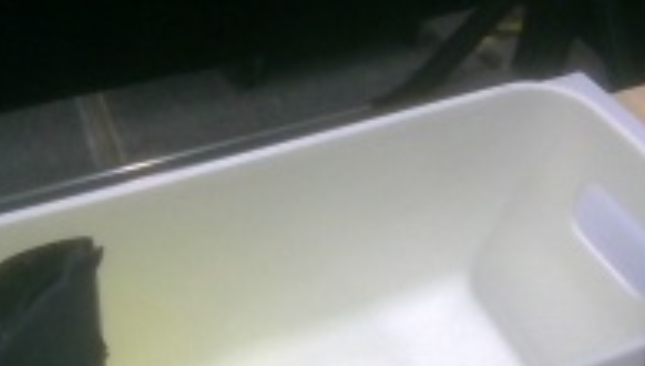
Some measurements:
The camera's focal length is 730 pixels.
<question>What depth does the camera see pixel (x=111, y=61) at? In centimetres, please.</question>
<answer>Estimated at 120.8 centimetres.</answer>
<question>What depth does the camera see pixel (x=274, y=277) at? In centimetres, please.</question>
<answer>Estimated at 24.2 centimetres.</answer>
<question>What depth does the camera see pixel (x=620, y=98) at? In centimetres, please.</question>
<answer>Estimated at 44.3 centimetres.</answer>
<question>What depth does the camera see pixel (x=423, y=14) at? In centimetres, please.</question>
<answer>Estimated at 143.6 centimetres.</answer>
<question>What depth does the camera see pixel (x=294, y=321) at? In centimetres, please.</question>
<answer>Estimated at 26.2 centimetres.</answer>
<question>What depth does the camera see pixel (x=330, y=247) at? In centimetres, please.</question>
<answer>Estimated at 24.5 centimetres.</answer>
